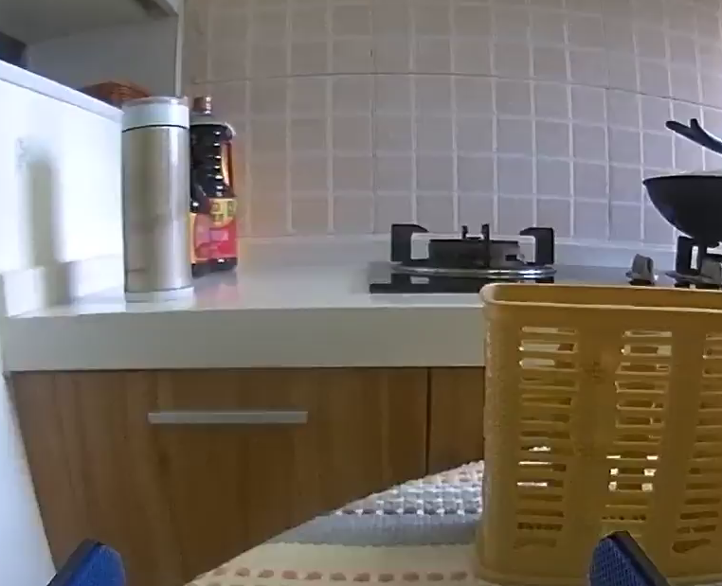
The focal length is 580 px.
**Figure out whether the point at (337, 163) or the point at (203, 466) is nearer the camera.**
the point at (203, 466)

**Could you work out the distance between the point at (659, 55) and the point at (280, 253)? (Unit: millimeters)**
around 866 millimetres

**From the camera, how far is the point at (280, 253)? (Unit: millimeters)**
around 1062 millimetres

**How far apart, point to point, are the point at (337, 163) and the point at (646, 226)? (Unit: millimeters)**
around 610 millimetres

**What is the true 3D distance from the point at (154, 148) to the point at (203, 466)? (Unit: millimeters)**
around 309 millimetres

